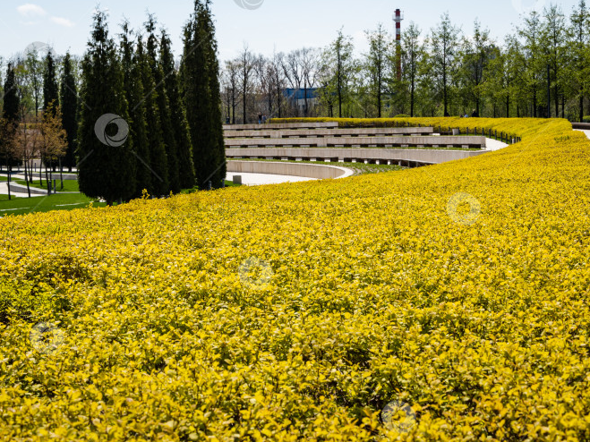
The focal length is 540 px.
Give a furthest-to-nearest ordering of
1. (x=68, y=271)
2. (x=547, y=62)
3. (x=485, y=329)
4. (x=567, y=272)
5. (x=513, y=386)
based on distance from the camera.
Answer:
(x=547, y=62) → (x=68, y=271) → (x=567, y=272) → (x=485, y=329) → (x=513, y=386)

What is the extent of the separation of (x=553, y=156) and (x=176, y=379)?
1680 cm

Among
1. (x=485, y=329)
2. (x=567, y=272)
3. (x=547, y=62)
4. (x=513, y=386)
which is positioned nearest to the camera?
(x=513, y=386)

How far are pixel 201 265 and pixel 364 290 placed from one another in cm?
235

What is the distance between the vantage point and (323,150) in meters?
40.3

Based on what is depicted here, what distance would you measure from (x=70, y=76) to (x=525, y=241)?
166ft

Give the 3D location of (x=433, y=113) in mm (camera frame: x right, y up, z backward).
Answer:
(18785, 14597, -73179)

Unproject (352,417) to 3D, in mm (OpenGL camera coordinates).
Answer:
(382, -1309, -3624)

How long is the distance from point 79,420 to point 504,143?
39528 mm

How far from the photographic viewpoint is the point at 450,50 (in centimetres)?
6093

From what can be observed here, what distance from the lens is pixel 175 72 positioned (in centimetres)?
3035

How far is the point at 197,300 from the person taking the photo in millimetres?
5636

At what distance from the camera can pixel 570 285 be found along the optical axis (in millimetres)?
5180

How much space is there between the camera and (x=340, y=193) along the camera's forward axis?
13117 millimetres

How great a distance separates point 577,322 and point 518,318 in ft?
1.44

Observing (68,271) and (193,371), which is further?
(68,271)

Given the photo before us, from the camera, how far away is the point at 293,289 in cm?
556

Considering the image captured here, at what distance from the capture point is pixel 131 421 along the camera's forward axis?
132 inches

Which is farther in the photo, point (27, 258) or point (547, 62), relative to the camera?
point (547, 62)

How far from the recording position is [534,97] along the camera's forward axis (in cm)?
5374

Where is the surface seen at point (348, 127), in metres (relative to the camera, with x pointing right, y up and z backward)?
(5.27, 9.17, -53.20)

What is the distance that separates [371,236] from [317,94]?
69.6 metres
